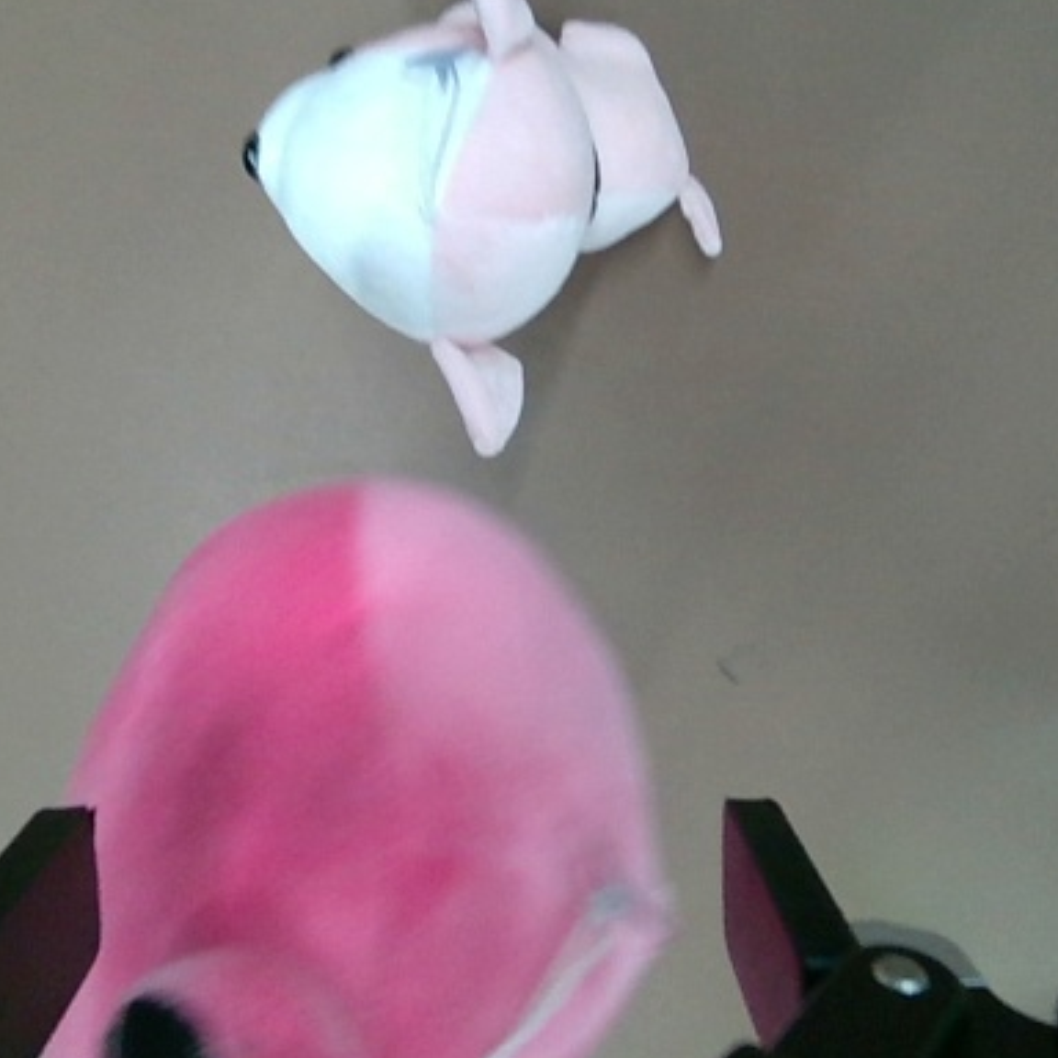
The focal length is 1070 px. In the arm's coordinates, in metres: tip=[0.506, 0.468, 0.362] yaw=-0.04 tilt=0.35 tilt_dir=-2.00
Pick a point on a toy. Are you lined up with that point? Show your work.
Toy: pixel (381, 786)
Spot straight below the gripper: (467, 589)
Gap right in the image ≈ -0.010 m
Gap up in the image ≈ -0.015 m
Image right, in the arm's axes = (cos(yaw), sin(yaw)) = (cos(-0.04), sin(-0.04)) = (0.999, -0.040)
Image up, in the arm's axes = (-sin(yaw), cos(yaw)) = (0.040, 0.999)
Move = gap right × image right + gap up × image up = -0.010 × (0.999, -0.040) + (-0.015) × (0.040, 0.999) = (-0.011, -0.015) m
Target = tip + move = (0.506, 0.468) + (-0.011, -0.015) = (0.495, 0.453) m
Distance to move = √((-0.011)² + (-0.015)²) = 0.019 m
Lined up (within 0.02 m)? 0.019 < 0.02, so yes
